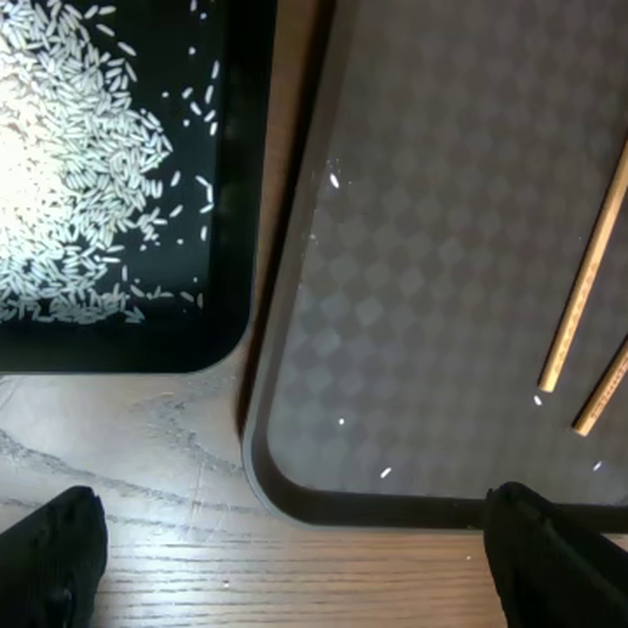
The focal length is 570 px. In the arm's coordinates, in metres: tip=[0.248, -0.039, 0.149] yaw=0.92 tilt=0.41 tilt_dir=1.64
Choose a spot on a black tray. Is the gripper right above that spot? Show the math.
Black tray: pixel (234, 262)
Spot straight below the gripper: (178, 336)
Error right in the picture ≈ 0.023 m
Error up in the picture ≈ 0.029 m
Picture right, in the arm's axes = (cos(yaw), sin(yaw)) = (cos(0.92), sin(0.92)) = (0.606, 0.796)
Picture up, in the arm's axes = (-sin(yaw), cos(yaw)) = (-0.796, 0.606)
Move = error right × picture right + error up × picture up = 0.023 × (0.606, 0.796) + 0.029 × (-0.796, 0.606) = (-0.009, 0.036) m
Target = tip + move = (0.248, -0.039) + (-0.009, 0.036) = (0.239, -0.003) m
Length of the move = √((-0.009)² + 0.036²) = 0.037 m
Lined up (within 0.02 m)? 0.037 ≥ 0.02, so no
